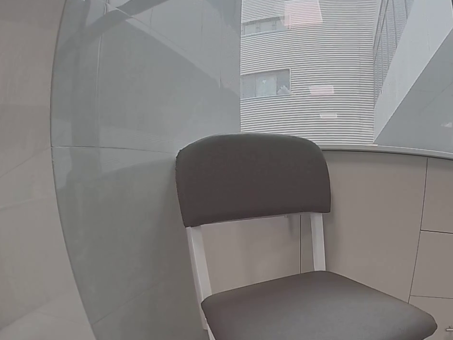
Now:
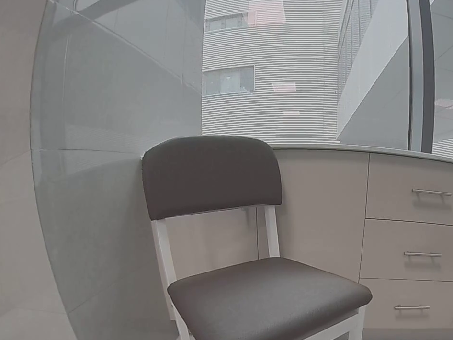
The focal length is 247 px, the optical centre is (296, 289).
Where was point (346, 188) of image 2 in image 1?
[401, 196]
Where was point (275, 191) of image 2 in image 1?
[323, 197]
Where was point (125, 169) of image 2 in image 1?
[157, 169]
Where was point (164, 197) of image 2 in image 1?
[200, 201]
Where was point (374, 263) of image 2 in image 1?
[427, 279]
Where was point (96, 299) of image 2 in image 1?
[124, 309]
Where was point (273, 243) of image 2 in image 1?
[319, 254]
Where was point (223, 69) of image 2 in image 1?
[259, 72]
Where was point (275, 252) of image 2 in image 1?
[320, 264]
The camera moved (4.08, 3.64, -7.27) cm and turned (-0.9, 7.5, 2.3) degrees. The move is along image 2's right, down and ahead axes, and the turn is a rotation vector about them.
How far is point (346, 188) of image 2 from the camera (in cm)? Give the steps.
Match in image 1: (401, 196)
Lens distortion: too large to triangulate
Depth by eye: about 77.7 cm
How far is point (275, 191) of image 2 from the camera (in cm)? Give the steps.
Match in image 1: (323, 197)
Lens distortion: too large to triangulate
Depth by eye: about 70.6 cm
